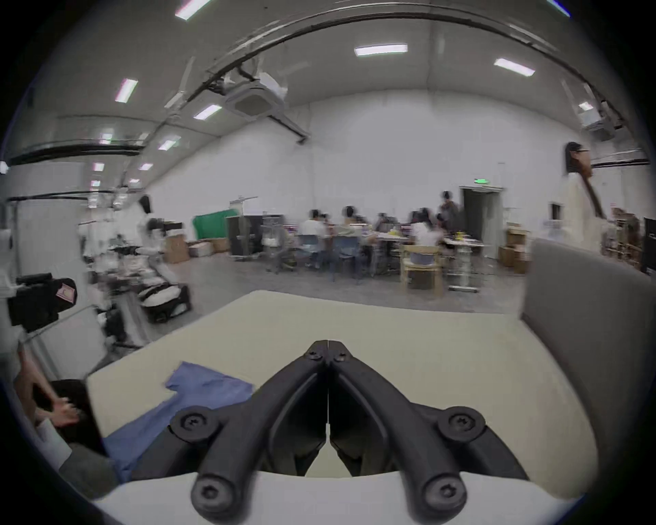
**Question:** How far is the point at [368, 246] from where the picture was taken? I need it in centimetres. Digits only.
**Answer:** 340.0

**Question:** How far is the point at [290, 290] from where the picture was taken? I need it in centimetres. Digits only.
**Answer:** 300.7

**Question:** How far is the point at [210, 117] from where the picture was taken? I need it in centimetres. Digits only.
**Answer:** 510.8

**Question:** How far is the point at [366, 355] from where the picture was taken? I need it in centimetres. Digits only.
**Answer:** 75.0

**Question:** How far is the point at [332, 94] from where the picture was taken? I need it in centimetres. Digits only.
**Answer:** 494.5

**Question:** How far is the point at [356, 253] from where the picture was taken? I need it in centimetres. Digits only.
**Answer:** 316.2

